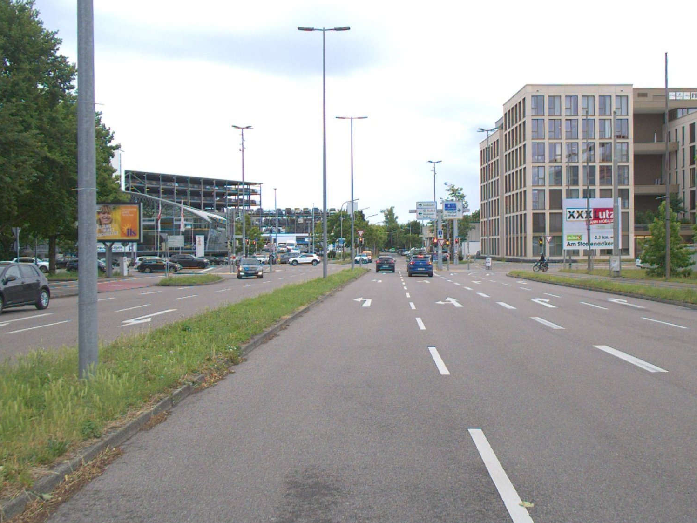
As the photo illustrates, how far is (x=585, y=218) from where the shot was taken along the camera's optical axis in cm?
6475

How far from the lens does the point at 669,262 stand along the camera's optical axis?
38380 millimetres

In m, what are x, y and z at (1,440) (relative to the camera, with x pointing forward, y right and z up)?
(5.53, -2.48, -1.22)

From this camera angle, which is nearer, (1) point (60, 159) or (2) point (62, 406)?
(2) point (62, 406)

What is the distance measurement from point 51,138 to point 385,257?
2916cm

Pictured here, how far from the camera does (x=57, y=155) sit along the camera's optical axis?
53061 millimetres

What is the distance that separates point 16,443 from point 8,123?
45018mm

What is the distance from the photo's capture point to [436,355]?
38.4 feet

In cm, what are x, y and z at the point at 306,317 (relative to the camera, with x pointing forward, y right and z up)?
(1904, -105, -135)

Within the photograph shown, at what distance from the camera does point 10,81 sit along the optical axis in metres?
46.7

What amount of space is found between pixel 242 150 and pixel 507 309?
196 ft

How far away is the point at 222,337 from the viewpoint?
1133 cm

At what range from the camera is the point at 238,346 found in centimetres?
1147

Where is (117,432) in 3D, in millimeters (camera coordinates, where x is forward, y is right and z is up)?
(6191, -1866, -1318)

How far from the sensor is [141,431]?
21.5ft

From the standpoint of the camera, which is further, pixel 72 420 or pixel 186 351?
pixel 186 351

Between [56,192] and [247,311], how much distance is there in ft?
140

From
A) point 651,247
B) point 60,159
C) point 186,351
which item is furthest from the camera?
point 60,159

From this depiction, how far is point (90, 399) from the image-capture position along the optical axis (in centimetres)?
656

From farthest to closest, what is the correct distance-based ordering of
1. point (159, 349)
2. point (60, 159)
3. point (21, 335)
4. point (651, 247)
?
point (60, 159)
point (651, 247)
point (21, 335)
point (159, 349)

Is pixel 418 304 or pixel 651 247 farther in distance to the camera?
pixel 651 247

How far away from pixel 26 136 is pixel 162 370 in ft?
142

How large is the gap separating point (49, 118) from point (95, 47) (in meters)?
49.6
